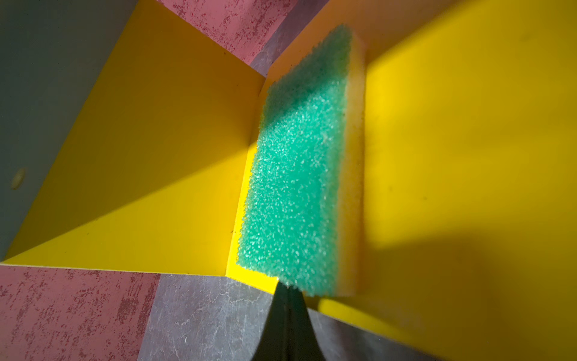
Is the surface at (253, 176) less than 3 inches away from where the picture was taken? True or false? False
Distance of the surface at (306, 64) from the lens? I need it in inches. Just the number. 4.7
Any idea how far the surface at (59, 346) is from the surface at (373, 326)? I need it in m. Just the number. 0.563
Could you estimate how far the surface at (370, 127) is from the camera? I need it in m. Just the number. 0.094
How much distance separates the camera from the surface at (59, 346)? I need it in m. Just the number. 0.355
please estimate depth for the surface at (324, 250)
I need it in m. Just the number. 0.073
